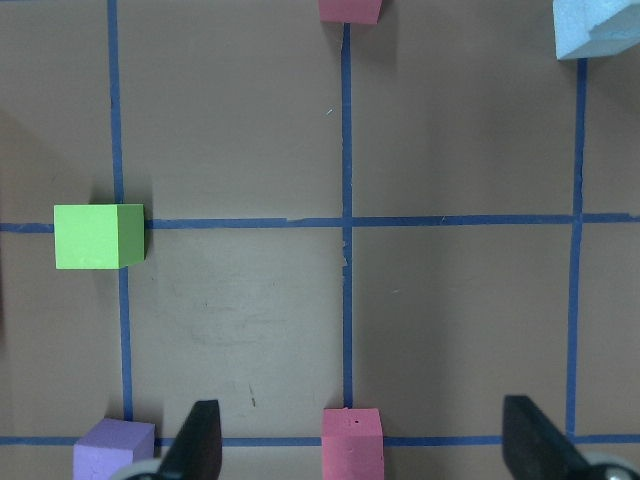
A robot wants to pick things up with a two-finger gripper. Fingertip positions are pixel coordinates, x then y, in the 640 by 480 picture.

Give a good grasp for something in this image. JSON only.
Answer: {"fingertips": [[77, 193], [122, 273]]}

